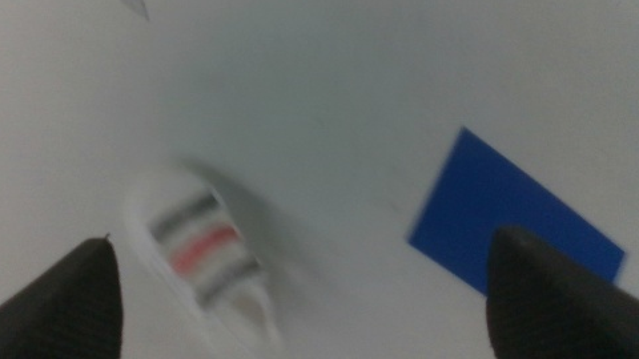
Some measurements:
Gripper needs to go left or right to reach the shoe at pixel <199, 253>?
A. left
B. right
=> A.
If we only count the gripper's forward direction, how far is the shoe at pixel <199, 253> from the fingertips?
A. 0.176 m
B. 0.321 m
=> A.
